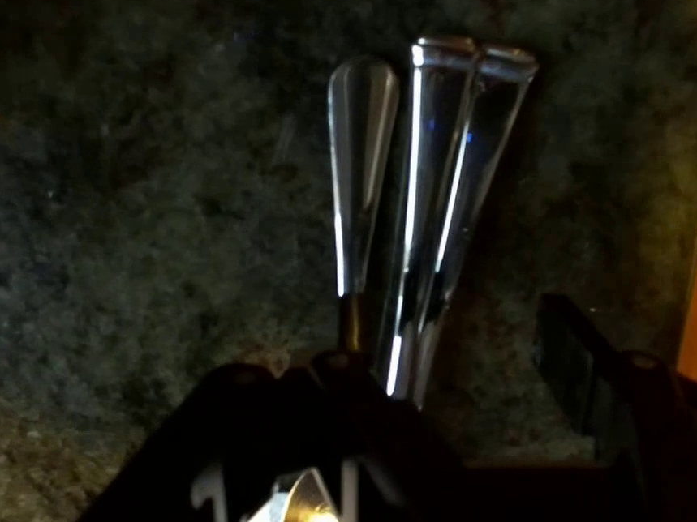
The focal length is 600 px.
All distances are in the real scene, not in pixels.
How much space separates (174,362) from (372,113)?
0.337 feet

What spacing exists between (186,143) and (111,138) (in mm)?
21

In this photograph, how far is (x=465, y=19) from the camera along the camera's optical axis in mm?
164

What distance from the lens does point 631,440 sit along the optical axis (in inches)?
3.67

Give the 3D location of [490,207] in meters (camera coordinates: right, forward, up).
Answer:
(0.043, 0.183, 0.016)

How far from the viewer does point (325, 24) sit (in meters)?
0.163

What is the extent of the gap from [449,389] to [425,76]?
10.4cm

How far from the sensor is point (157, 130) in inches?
6.73

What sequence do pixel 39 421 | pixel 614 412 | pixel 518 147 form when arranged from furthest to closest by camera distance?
pixel 39 421
pixel 518 147
pixel 614 412

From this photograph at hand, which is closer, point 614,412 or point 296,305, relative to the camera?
point 614,412

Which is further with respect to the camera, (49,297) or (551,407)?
(551,407)

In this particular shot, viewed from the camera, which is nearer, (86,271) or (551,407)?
(86,271)

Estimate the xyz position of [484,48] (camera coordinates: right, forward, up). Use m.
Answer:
(0.037, 0.165, 0.058)

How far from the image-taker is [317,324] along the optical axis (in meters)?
0.193

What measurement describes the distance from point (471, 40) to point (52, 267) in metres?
0.141

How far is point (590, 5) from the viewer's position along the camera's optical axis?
165mm

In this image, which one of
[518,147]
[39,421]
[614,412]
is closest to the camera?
[614,412]

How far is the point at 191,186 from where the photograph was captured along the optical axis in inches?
6.95

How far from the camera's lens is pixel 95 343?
192 mm

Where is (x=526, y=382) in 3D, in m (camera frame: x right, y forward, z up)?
(0.061, 0.205, -0.042)

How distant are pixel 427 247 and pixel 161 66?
92mm

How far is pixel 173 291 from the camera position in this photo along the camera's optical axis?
18.7 cm

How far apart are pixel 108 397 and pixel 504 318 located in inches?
5.30
